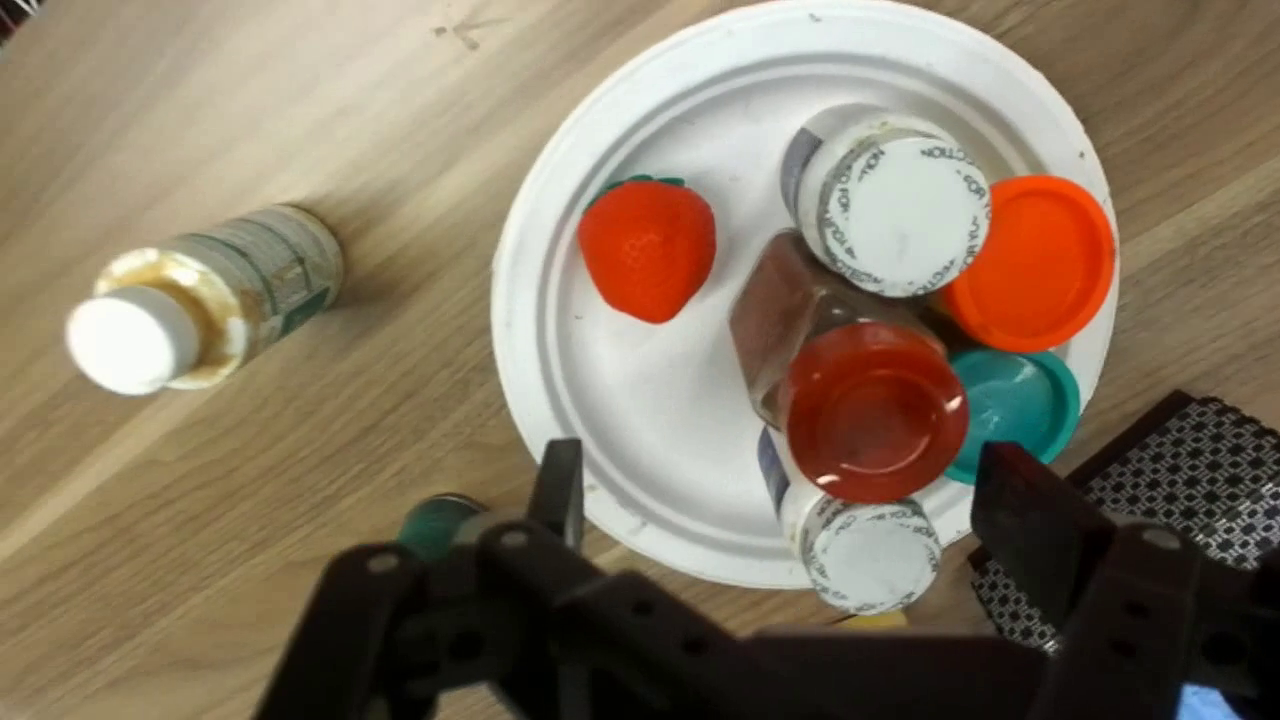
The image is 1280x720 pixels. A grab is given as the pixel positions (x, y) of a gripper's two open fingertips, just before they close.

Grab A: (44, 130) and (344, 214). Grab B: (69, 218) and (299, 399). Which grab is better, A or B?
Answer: B

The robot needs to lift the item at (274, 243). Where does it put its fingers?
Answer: [[126, 207], [267, 396]]

